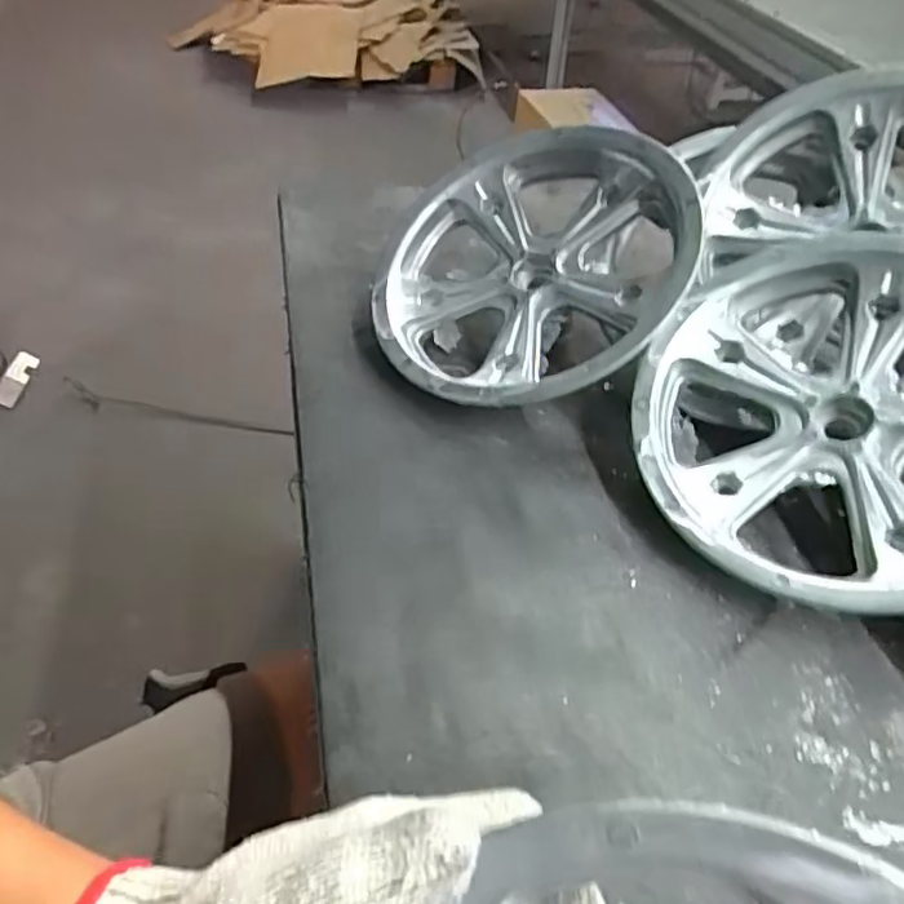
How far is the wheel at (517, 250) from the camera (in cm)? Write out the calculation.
Endpoints: (376, 273), (696, 273)
Actual size ≈ 20.5 cm
Apparent size = 696 - 376 = 320 px
Focal length ≈ 730 px
Depth = focal length · actual size / apparent size = 730 · 20.5 / 320 = 46.8 cm
